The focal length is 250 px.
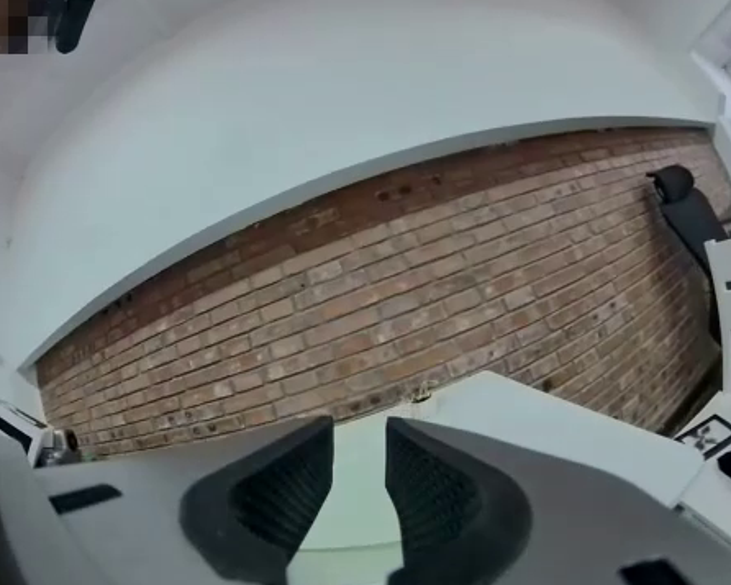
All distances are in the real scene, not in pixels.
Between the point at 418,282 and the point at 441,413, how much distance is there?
376 millimetres

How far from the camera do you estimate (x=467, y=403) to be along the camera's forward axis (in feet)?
1.660

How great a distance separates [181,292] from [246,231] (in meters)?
0.334

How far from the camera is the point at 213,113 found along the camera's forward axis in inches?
28.31

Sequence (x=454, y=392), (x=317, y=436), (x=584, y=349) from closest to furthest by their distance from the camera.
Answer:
(x=317, y=436), (x=454, y=392), (x=584, y=349)

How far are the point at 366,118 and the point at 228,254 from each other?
633 millimetres

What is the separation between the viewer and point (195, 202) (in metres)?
0.662

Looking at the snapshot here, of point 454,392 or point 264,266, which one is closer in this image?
point 454,392

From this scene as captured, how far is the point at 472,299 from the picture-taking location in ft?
2.357

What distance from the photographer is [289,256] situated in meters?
0.768

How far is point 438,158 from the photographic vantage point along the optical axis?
0.796 metres

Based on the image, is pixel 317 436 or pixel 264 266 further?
pixel 264 266

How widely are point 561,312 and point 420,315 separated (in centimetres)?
48.3

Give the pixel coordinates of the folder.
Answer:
(354,497)

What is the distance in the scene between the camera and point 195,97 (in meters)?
0.744

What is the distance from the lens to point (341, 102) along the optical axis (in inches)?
27.22

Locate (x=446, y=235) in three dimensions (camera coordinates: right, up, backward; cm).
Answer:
(25.6, 18.1, -75.3)

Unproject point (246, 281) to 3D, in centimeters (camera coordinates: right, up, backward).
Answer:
(-39.0, 3.9, -76.4)
